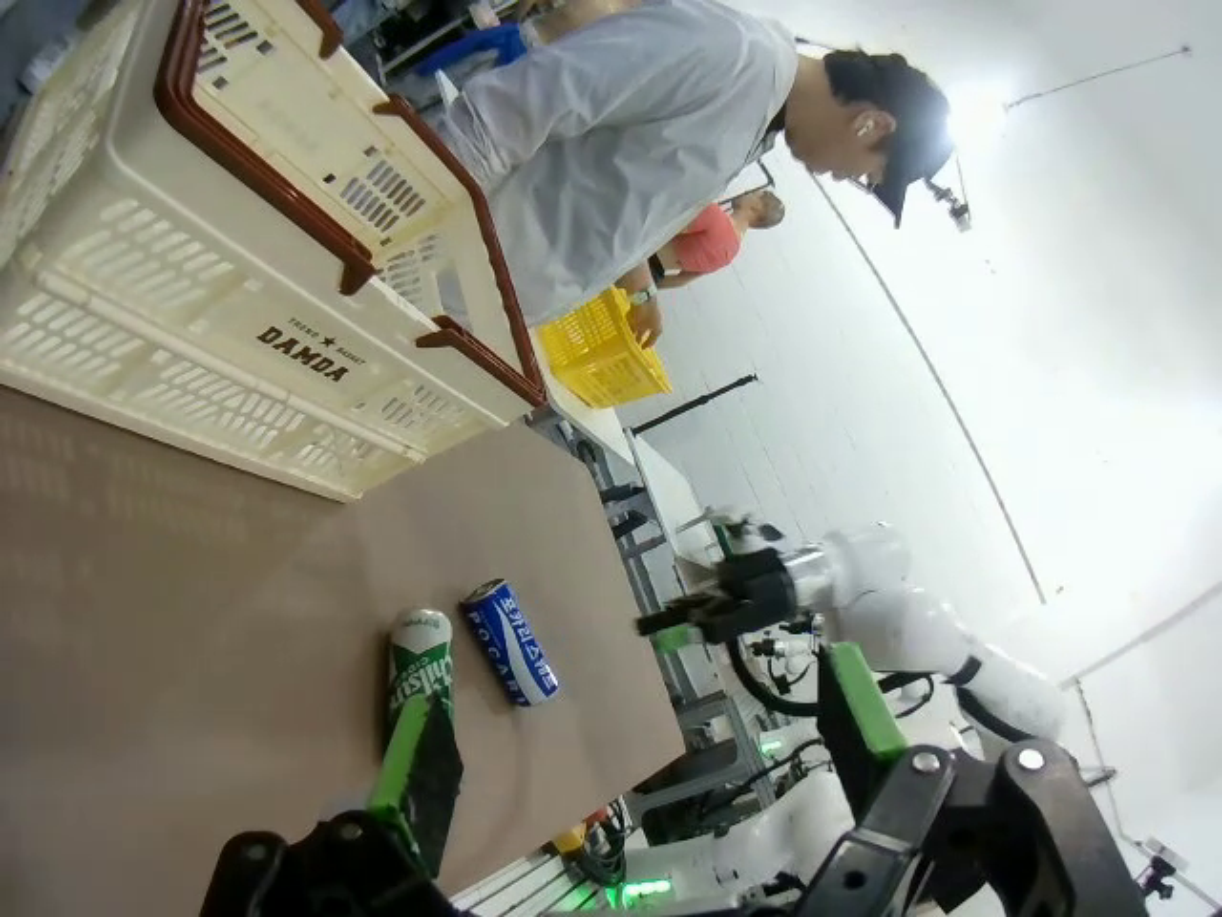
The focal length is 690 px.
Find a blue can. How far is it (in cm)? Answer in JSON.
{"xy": [493, 616], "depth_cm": 67.7}
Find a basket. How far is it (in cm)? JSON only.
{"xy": [596, 354], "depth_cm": 152.3}
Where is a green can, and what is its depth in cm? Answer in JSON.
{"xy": [422, 667], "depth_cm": 51.0}
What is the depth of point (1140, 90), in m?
3.494
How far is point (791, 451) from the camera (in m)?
4.559
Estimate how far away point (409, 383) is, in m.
0.442
